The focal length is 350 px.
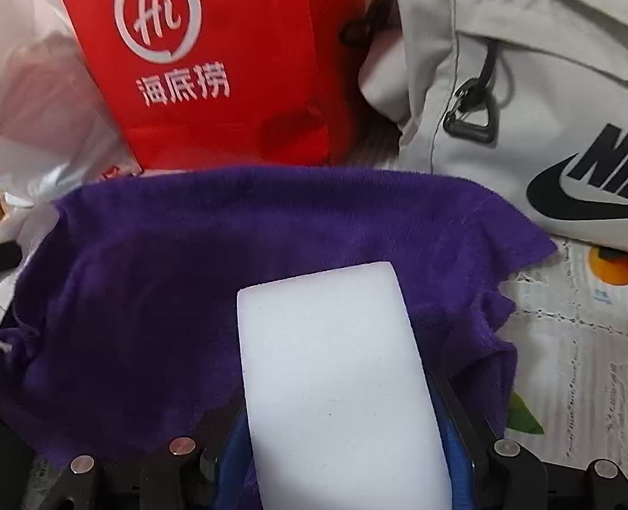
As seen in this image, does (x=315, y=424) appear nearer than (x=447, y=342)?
Yes

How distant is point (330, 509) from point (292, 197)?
19.1 centimetres

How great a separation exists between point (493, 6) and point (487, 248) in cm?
13.9

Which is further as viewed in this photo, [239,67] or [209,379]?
[239,67]

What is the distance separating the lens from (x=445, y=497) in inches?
2.87

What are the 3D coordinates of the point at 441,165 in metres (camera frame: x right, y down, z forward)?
(0.079, -0.058, 0.207)

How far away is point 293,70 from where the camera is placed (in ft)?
0.674

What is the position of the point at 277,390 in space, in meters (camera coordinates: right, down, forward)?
(-0.011, 0.039, 0.096)

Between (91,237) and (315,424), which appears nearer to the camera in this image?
(315,424)

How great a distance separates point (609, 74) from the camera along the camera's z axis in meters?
0.122

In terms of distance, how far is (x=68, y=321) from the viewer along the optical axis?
217 millimetres

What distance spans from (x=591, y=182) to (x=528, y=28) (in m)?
0.097

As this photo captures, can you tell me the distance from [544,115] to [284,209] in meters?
0.175

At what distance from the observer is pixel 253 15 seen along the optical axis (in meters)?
0.179

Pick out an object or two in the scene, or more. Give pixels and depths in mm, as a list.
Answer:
- beige pouch (595, 100): 133 mm
- white sponge block (337, 403): 92 mm

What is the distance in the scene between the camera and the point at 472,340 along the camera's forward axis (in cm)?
12.9

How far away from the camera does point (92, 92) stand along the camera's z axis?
0.954 ft

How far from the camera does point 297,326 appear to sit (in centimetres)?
10.9
